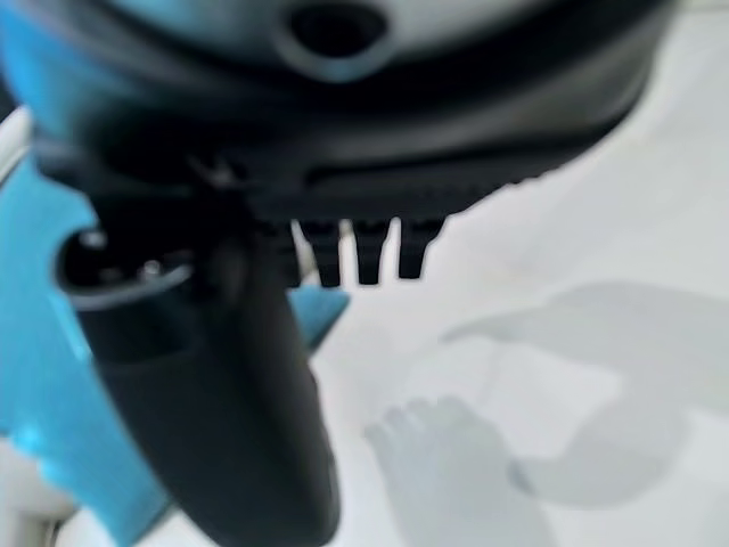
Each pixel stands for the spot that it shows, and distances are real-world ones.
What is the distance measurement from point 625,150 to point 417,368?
0.271 meters

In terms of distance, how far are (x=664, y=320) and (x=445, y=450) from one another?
177mm

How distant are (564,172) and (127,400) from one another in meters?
0.387

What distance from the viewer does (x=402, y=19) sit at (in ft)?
0.131

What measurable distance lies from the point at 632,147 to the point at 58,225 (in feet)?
1.782

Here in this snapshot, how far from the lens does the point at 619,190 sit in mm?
292

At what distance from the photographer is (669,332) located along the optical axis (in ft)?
0.730

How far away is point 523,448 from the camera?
0.789ft

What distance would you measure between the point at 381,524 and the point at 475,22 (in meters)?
0.321

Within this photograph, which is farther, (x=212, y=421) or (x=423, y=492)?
(x=423, y=492)

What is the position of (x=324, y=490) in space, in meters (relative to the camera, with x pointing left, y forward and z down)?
(0.010, 0.085, 0.050)

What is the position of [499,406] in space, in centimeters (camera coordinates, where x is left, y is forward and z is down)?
(-10.4, 26.3, 9.3)

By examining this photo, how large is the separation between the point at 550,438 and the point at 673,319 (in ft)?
0.366

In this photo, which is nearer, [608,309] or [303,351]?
[303,351]

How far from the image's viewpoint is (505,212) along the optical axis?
0.355 meters

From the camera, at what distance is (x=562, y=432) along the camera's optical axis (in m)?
0.231

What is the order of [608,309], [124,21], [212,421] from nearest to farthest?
[124,21] → [212,421] → [608,309]

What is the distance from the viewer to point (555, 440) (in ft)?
0.759

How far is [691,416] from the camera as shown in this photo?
0.645 ft

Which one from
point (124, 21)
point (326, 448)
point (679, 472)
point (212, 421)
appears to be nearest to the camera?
point (124, 21)

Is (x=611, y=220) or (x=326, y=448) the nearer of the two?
(x=326, y=448)

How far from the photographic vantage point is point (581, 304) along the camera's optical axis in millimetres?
264

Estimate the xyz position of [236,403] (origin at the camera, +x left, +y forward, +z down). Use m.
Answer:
(0.023, 0.063, 0.022)
